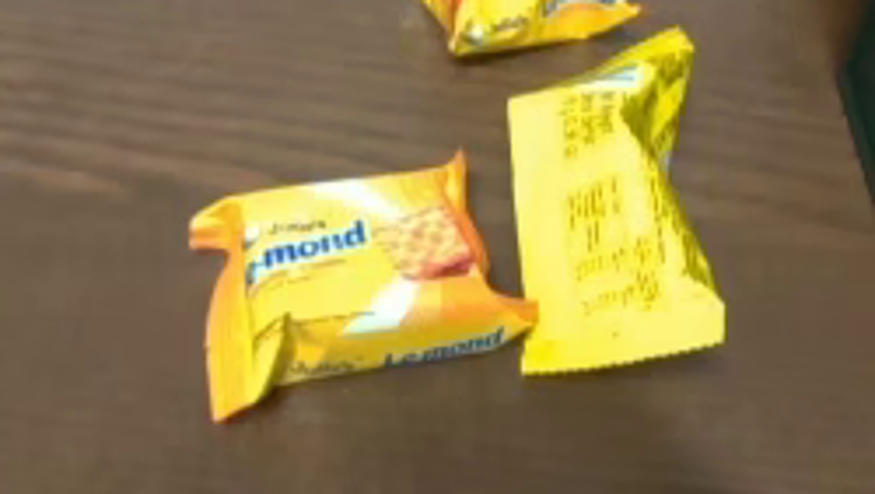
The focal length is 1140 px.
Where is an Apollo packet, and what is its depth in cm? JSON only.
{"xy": [351, 289], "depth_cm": 27.4}
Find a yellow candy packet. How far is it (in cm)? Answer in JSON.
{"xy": [621, 289], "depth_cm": 27.9}
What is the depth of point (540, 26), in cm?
37.5
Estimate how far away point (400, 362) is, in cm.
28.9
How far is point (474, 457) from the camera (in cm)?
27.0
